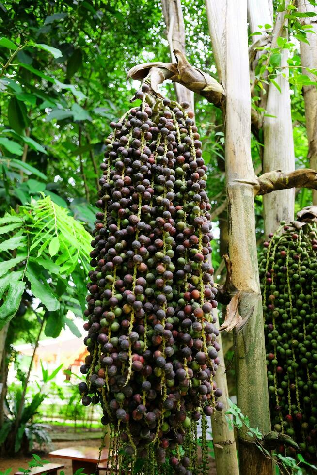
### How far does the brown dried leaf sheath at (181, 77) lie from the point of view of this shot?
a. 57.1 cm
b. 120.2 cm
b

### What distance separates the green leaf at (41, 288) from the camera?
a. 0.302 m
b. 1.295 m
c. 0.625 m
b

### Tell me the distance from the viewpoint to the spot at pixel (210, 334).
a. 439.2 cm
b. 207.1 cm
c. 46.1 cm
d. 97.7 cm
d

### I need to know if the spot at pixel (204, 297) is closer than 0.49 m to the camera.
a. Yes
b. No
b

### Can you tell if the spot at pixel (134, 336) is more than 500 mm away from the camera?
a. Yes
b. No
a

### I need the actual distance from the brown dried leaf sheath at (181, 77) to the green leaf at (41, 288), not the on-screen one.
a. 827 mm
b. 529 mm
b

